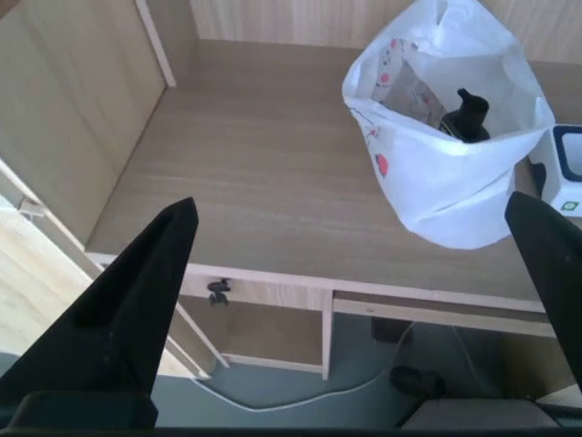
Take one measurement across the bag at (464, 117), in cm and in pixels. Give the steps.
Real span ≈ 22.4 cm
Endpoints: (372, 161), (537, 83)
Apparent span = √((537 − 372)² + (161 − 83)²) = 183 px
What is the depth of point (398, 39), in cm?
56.4
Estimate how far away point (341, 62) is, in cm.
71.1
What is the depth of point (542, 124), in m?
0.437
